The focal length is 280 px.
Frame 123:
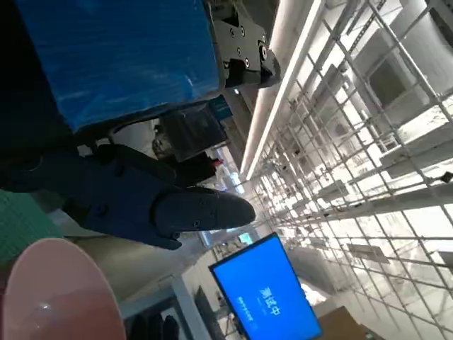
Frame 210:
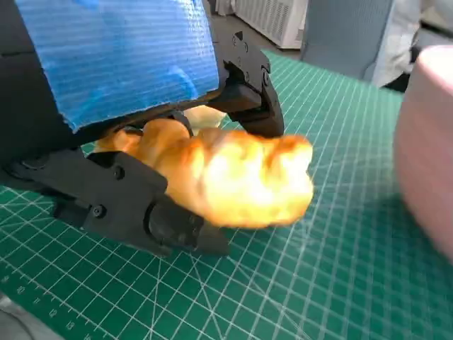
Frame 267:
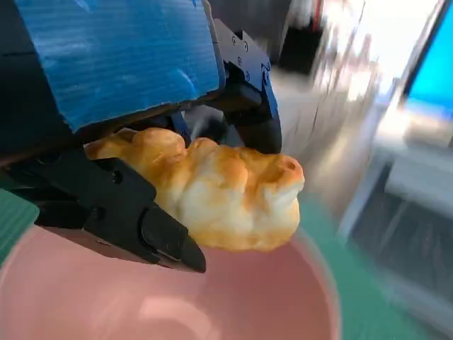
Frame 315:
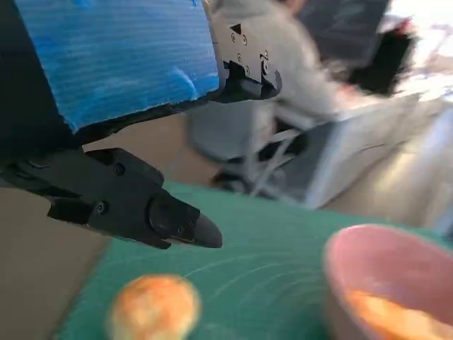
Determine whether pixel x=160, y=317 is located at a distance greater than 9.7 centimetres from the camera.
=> Yes.
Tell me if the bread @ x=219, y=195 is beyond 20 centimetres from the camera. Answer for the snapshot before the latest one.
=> No.
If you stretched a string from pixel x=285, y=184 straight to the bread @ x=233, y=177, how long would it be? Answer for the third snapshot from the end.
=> That's roughly 2.5 centimetres.
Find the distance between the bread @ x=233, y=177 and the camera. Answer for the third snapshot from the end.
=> Close to 12.1 centimetres.
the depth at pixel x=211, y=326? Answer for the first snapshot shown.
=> Roughly 115.2 centimetres.
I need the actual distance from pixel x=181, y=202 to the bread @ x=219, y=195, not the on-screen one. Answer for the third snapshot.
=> Around 1.6 centimetres, point to point.
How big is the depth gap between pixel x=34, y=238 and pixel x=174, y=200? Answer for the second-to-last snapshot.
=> Pixel x=34, y=238 sits 3.7 centimetres further back.
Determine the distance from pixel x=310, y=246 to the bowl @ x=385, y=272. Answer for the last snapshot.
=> About 10.9 centimetres apart.
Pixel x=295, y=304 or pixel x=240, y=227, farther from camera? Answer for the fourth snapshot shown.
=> Looks like pixel x=240, y=227.
